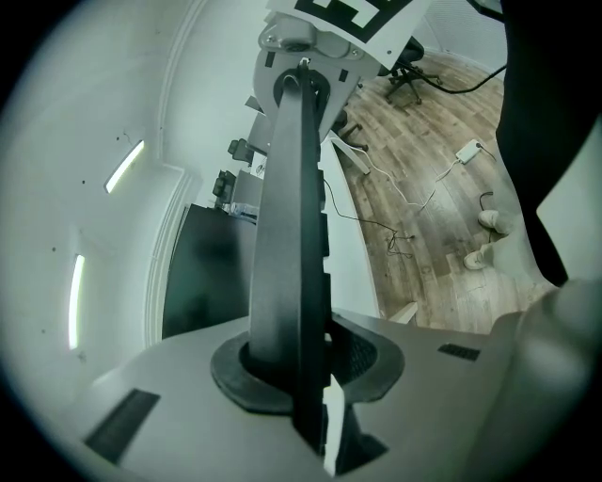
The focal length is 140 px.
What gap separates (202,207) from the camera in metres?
0.59

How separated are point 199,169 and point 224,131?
136.5 centimetres

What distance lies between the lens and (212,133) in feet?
8.16

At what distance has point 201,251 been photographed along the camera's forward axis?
48.4 centimetres

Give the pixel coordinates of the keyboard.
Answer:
[293, 236]

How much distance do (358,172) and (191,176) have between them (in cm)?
433.7

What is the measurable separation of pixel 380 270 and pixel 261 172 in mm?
1405

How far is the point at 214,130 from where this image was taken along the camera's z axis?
2.45 meters

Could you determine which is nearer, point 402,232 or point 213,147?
point 402,232

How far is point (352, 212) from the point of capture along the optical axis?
434mm

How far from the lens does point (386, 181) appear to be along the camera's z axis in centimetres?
109.8

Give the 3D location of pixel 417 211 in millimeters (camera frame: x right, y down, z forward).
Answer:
(858, -213, 872)

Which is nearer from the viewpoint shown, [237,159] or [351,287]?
[351,287]

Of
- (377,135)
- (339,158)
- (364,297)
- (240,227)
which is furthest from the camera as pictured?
(339,158)

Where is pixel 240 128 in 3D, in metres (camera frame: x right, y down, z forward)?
(-1.362, -2.515, 2.582)

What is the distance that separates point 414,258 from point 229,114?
3.87 meters

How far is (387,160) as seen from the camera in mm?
1100

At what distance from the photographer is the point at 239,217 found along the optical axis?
71.7 cm
